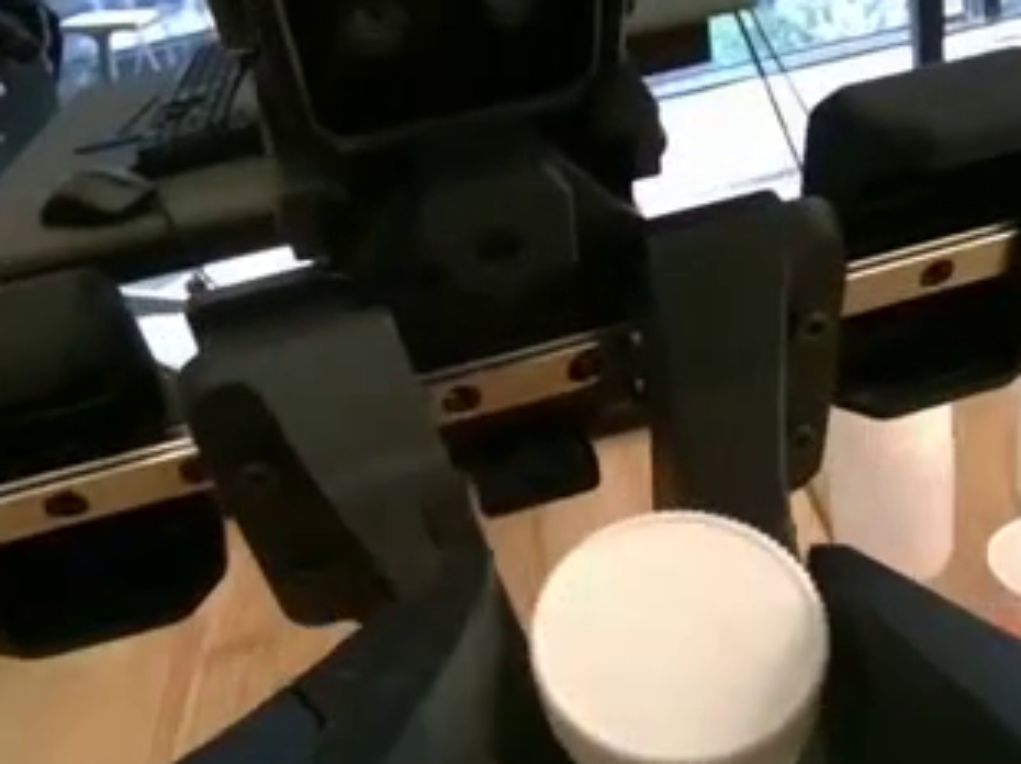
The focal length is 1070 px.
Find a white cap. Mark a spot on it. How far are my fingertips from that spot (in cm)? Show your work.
Where the fingertips would meet: pixel (673, 587), depth: about 10.9 cm
White cap: pixel (680, 643), depth: about 9.4 cm
Ahead = object depth - fingertip depth = 9.4 - 10.9 = -1.5 cm
Right of the fingertips: about -0.1 cm
Down from the fingertips: about 0.2 cm
Total distance = sqrt(ahead^2 + right^2 + down^2) = sqrt((-1.5)^2 + (-0.1)^2 + 0.2^2) = 1.5 cm
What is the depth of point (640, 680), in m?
0.092
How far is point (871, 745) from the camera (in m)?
0.089
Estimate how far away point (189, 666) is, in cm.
54.8
